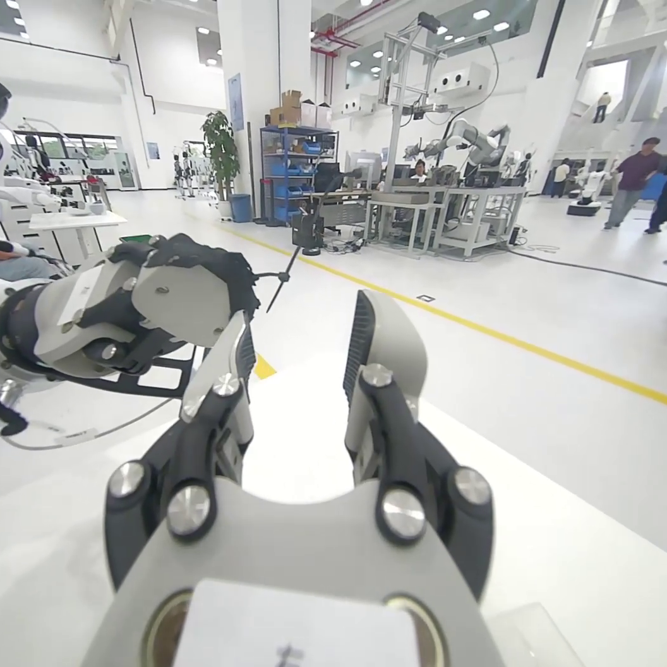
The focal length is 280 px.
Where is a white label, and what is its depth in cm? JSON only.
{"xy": [299, 624], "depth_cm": 4.3}
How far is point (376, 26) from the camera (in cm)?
547.9
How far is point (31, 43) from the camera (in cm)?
459.7
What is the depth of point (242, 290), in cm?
14.3
